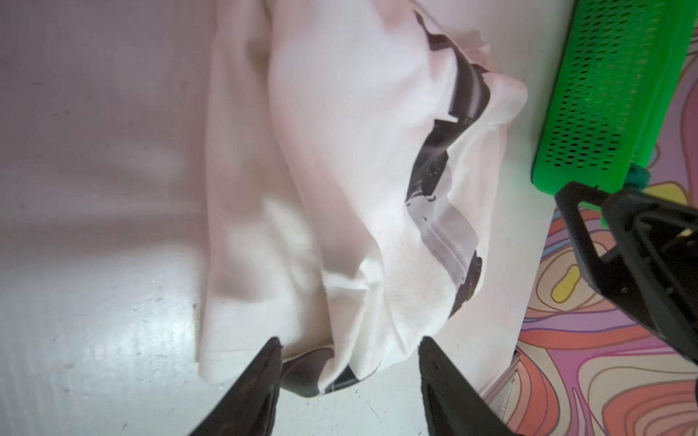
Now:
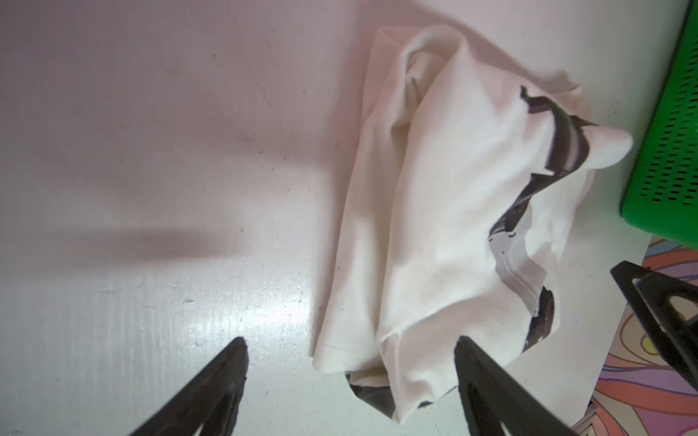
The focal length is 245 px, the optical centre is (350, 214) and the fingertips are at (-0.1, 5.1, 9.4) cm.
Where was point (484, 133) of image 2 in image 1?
[378, 56]
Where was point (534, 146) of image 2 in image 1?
[440, 87]
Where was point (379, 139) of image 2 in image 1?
[233, 64]
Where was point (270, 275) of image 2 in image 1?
[96, 270]
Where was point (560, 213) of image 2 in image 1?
[477, 177]
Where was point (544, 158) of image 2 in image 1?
[448, 102]
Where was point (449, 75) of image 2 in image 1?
out of view
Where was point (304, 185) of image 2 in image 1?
[134, 140]
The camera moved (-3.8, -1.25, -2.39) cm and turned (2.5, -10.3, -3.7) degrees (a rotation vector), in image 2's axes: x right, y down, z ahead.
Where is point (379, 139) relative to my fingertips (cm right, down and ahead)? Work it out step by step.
In image 1: (233, 64)
Lens distortion: small
Corrected for the turn = (233, 64) rotated by (-2.5, 10.3, 3.7) degrees = (294, 82)
Shift in x = 294 − 379 = -85 px
Pixels from centre = 294 − 350 = -56 px
Depth = (focal length × move right − pixels from centre × move ahead) / shift = (245 × (-3.8) − (-56) × (-2.39)) / (-85) = (-931 − 133.84) / (-85) = -1064.84 / (-85) = 12.5 cm
Right of the camera ≈ 1.5 cm
Down from the camera ≈ -3.6 cm
Offset = (right, down, depth) − fingertips = (1.5, -3.6, 12.5) − (-0.1, 5.1, 9.4) = (1.6, -8.7, 3.1) cm
Would the fingertips close on that exact spot? no
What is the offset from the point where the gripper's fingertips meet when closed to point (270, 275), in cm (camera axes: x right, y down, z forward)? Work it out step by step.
In image 1: (96, 270)
Lens distortion: small
Corrected for the turn = (96, 270) rotated by (-2.5, 10.3, 3.7) degrees = (169, 259)
Shift in x = 169 − 270 = -101 px
Pixels from centre = 169 − 350 = -181 px
Depth = (focal length × move right − pixels from centre × move ahead) / shift = (245 × (-3.8) − (-181) × (-2.39)) / (-101) = (-931 − 432.59) / (-101) = -1363.59 / (-101) = 13.5 cm
Right of the camera ≈ -4.4 cm
Down from the camera ≈ 3.2 cm
Offset = (right, down, depth) − fingertips = (-4.4, 3.2, 13.5) − (-0.1, 5.1, 9.4) = (-4.3, -1.9, 4.1) cm
Would the fingertips close on that exact spot? no
